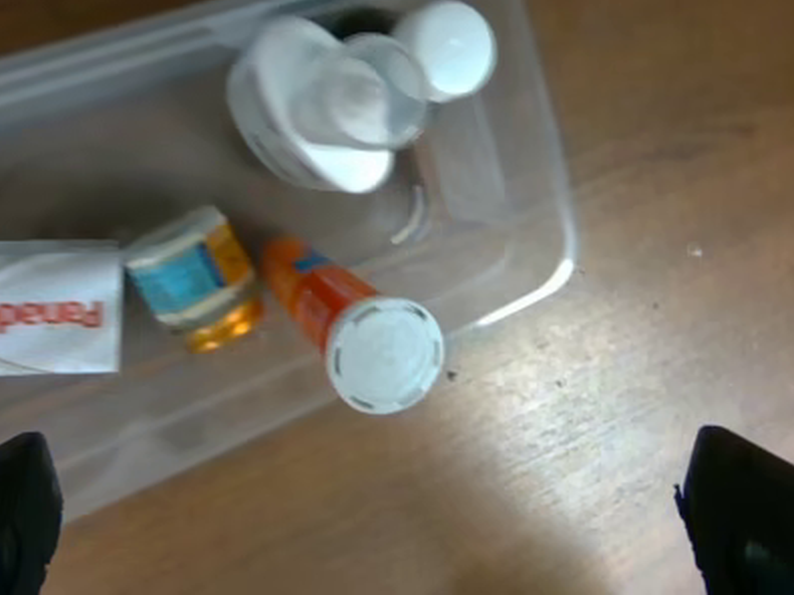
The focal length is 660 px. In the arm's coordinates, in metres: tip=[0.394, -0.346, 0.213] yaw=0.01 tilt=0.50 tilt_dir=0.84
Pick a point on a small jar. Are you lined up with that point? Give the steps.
Small jar: pixel (189, 270)
Where the gripper would land: (220, 276)
Offset right in the picture ≈ -0.012 m
Offset up in the picture ≈ 0.003 m
Picture right, in the arm's axes = (cos(yaw), sin(yaw)) = (cos(0.01), sin(0.01)) = (1.000, 0.010)
Picture up, in the arm's axes = (-sin(yaw), cos(yaw)) = (-0.010, 1.000)
Move = offset right × picture right + offset up × picture up = -0.012 × (1.000, 0.010) + 0.003 × (-0.010, 1.000) = (-0.012, 0.003) m
New position = tip + move = (0.394, -0.346) + (-0.012, 0.003) = (0.382, -0.343) m
Distance to move = √((-0.012)² + 0.003²) = 0.012 m
Lined up (within 0.02 m)? 0.012 < 0.02, so yes
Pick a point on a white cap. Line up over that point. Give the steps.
White cap: pixel (386, 334)
Where the gripper would land: (220, 276)
Offset right in the picture ≈ 0.034 m
Offset up in the picture ≈ -0.002 m
Picture right, in the arm's axes = (cos(yaw), sin(yaw)) = (cos(0.01), sin(0.01)) = (1.000, 0.010)
Picture up, in the arm's axes = (-sin(yaw), cos(yaw)) = (-0.010, 1.000)
Move = offset right × picture right + offset up × picture up = 0.034 × (1.000, 0.010) + (-0.002) × (-0.010, 1.000) = (0.034, -0.002) m
New position = tip + move = (0.394, -0.346) + (0.034, -0.002) = (0.428, -0.348) m
Distance to move = √(0.034² + (-0.002)²) = 0.034 m
Lined up before moving (within 0.02 m)? 0.034 ≥ 0.02, so no
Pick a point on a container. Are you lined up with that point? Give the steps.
Container: pixel (69, 141)
Where the gripper would land: (220, 276)
Offset right in the picture ≈ -0.058 m
Offset up in the picture ≈ 0.055 m
Picture right, in the arm's axes = (cos(yaw), sin(yaw)) = (cos(0.01), sin(0.01)) = (1.000, 0.010)
Picture up, in the arm's axes = (-sin(yaw), cos(yaw)) = (-0.010, 1.000)
Move = offset right × picture right + offset up × picture up = -0.058 × (1.000, 0.010) + 0.055 × (-0.010, 1.000) = (-0.059, 0.054) m
New position = tip + move = (0.394, -0.346) + (-0.059, 0.054) = (0.335, -0.292) m
Distance to move = √((-0.059)² + 0.054²) = 0.080 m
Lined up (within 0.02 m)? 0.080 ≥ 0.02, so no
